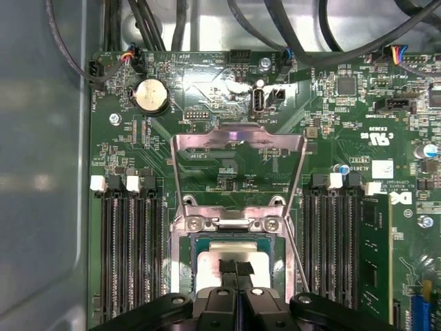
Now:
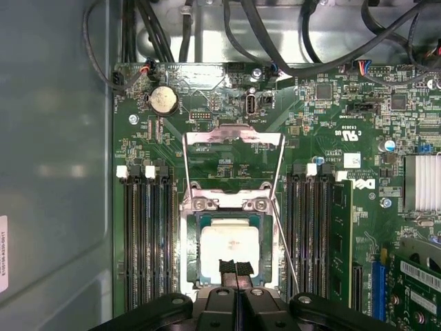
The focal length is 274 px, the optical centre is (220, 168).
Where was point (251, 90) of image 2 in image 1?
[258, 83]
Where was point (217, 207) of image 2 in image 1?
[217, 227]
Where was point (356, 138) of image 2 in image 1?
[387, 142]
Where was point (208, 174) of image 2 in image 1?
[206, 187]
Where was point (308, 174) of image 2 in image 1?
[331, 187]
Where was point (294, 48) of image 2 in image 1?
[308, 36]
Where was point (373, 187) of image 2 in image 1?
[409, 202]
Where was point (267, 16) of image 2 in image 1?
out of view
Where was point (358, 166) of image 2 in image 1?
[390, 176]
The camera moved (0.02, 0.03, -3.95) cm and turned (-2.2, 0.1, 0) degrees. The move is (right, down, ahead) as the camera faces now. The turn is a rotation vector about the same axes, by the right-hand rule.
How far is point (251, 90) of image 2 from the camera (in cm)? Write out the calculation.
Match in image 1: (258, 83)
Lens distortion: small
Corrected for the turn = (258, 83) rotated by (2.2, -0.1, 0) degrees = (258, 71)
Parallax in y = 71 - 90 = -19 px
Pixels from centre = 71 - 168 = -97 px
Depth = (focal length * move down - pixels from centre * move ahead) / parallax = (274 * 0.03 - (-97) * (-3.95)) / (-19) = (8.22 - 383.15) / (-19) = -374.93 / (-19) = 19.7 cm
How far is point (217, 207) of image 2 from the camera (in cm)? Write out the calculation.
Match in image 1: (217, 227)
Lens distortion: small
Corrected for the turn = (217, 227) rotated by (2.2, -0.1, 0) degrees = (217, 216)
Parallax in y = 216 - 207 = 9 px, too small to triangulate
Depth: about 20.7 cm
